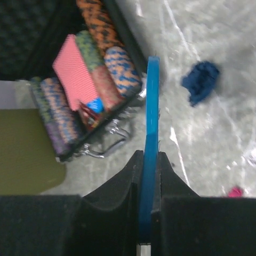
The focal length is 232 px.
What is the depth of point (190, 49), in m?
0.309
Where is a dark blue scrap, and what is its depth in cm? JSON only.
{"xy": [201, 80], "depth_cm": 28.7}
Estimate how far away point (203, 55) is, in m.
0.298
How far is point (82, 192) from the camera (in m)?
0.520
